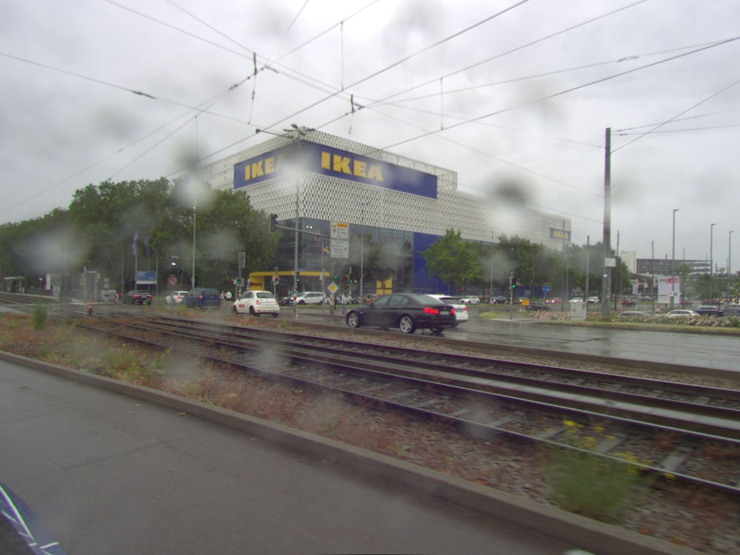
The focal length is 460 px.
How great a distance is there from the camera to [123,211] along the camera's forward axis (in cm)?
7853

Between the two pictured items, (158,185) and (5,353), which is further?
(158,185)

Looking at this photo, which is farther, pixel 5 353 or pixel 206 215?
pixel 206 215

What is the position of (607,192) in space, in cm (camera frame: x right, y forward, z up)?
(1481, 2846, 517)

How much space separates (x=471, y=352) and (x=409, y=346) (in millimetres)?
2161

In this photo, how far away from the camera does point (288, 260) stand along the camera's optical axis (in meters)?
30.9

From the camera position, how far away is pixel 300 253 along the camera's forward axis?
103 feet

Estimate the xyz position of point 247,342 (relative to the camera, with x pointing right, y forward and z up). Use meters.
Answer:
(-4.03, 15.22, -2.07)

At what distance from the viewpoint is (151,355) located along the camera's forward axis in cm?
1187

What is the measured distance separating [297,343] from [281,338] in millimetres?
1745

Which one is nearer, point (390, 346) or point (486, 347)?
point (486, 347)

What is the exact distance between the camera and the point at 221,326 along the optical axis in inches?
878

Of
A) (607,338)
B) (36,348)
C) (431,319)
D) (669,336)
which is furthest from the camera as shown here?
(607,338)

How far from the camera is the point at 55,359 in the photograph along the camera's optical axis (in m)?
8.96

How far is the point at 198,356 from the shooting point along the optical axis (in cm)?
1260

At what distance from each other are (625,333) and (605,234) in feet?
24.2

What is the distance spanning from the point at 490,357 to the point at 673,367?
4.06 meters

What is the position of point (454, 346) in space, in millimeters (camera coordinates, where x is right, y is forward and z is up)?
(2417, 13160, -1919)

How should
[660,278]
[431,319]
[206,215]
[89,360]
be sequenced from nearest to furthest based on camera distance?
1. [89,360]
2. [431,319]
3. [206,215]
4. [660,278]

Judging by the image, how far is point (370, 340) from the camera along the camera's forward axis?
15.4 metres

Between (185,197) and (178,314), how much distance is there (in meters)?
55.3

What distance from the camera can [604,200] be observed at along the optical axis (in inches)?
1126

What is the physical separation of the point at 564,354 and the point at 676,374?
2.32 m
